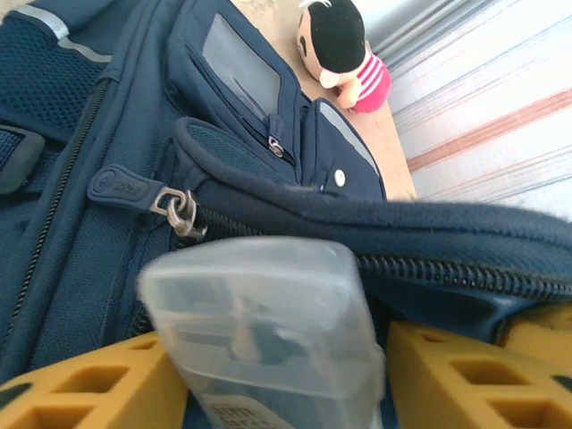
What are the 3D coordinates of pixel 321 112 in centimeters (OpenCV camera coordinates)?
(3.5, -9.0, 31.4)

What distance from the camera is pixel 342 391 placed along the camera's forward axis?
67 mm

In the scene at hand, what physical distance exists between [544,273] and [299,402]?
5.4 centimetres

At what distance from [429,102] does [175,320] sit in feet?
2.431

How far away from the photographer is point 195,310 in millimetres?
65

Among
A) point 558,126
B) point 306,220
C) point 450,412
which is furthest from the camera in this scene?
point 558,126

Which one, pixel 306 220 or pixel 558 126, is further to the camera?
pixel 558 126

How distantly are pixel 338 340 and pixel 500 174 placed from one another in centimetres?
66.1

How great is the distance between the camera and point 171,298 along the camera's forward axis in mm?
66

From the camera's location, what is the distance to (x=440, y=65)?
2.224 feet

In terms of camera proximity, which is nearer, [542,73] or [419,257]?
[419,257]

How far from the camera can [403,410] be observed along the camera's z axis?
0.274 ft

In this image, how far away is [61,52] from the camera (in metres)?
0.198

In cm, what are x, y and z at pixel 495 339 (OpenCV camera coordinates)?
(5.2, 3.1, 8.5)

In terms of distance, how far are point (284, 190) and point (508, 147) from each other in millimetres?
649

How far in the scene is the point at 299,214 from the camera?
82mm

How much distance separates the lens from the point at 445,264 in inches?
2.70

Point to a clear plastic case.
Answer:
[268, 340]
